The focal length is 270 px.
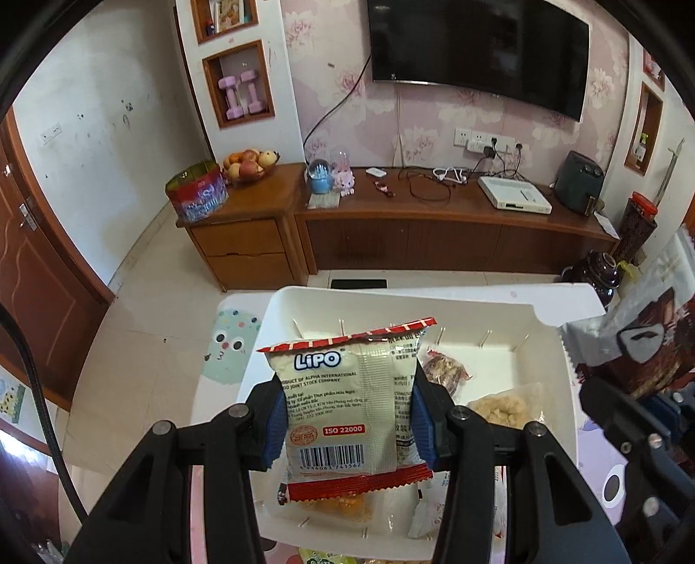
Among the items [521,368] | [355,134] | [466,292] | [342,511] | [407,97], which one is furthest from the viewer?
[355,134]

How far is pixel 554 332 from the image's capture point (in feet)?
0.727

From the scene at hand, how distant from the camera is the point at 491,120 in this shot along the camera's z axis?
93.9 centimetres

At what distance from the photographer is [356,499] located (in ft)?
0.608

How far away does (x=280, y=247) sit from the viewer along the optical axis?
3.363ft

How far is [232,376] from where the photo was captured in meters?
0.315

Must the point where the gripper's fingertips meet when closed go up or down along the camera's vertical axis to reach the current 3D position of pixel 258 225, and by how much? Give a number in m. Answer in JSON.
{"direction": "up", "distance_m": 0.292}

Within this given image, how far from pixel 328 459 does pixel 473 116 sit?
4.541 ft

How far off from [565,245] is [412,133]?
944mm

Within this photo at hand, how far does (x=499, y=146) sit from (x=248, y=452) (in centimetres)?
149.2

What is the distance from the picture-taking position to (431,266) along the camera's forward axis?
123.2 cm

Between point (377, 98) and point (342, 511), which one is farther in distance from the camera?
point (377, 98)

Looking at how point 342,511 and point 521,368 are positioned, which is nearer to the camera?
point 342,511

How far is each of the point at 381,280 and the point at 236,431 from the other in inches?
47.77

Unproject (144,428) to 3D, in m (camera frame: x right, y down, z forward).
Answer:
(-0.917, 0.612, 0.844)

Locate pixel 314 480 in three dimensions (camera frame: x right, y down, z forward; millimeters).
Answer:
(-13, 77, 90)

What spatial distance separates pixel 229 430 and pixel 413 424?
6.5 cm

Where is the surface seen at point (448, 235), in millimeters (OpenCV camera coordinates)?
(440, -253, 1066)

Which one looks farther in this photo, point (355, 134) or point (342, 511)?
point (355, 134)

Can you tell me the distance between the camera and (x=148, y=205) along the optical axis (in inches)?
66.89

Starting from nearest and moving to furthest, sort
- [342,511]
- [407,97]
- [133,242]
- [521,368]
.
1. [342,511]
2. [521,368]
3. [407,97]
4. [133,242]

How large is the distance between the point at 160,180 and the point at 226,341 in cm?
230.4

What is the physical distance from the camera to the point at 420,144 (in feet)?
3.659

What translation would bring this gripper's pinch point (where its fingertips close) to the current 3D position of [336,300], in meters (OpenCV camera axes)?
(-0.009, -0.029, 0.151)

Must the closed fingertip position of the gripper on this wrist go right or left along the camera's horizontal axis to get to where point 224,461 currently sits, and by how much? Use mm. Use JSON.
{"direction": "left", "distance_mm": 31}

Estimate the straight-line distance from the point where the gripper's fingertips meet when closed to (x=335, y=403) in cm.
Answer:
3.7

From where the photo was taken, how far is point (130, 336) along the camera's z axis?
3.842 feet
